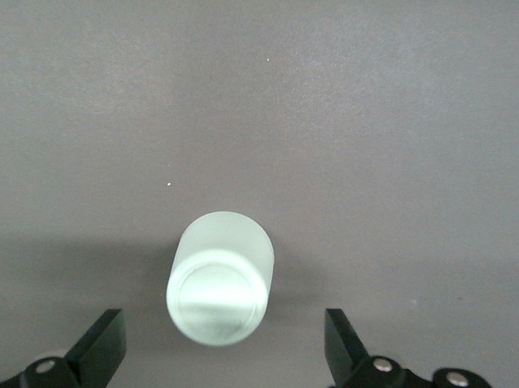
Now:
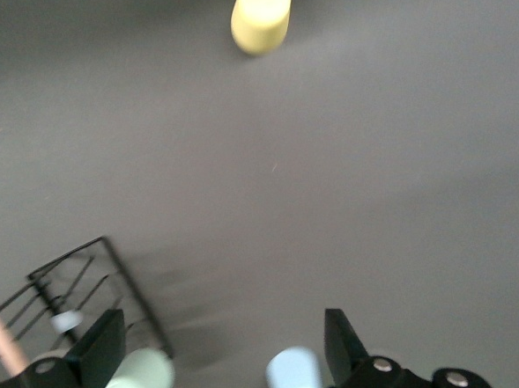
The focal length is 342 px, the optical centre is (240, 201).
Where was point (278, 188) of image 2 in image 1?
[164, 225]
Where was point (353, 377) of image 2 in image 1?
on the gripper
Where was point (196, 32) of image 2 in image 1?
out of view
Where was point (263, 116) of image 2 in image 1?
[187, 89]
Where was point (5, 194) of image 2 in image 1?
out of view
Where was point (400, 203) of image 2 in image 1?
[368, 339]
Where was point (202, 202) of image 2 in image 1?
[24, 194]
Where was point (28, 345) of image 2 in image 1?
out of view
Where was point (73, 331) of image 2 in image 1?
out of view
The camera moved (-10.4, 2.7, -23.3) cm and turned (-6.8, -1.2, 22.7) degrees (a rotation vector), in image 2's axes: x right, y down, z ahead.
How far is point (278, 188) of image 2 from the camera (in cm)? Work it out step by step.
In image 1: (164, 225)
Lens distortion: small
Corrected for the turn = (164, 225) rotated by (6.8, 1.2, -22.7) degrees = (179, 211)
Parallax in x = 179 - 278 = -99 px
Pixels from centre = 179 - 240 = -61 px
Depth = (focal length * move right - pixels from centre * move ahead) / parallax = (342 * (-10.4) - (-61) * (-23.3)) / (-99) = (-3556.8 - 1421.3) / (-99) = -4978.1 / (-99) = 50.3 cm
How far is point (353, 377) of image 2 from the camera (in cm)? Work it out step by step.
In image 1: it moves with the camera, so can't triangulate
Estimated depth ≈ 10.0 cm
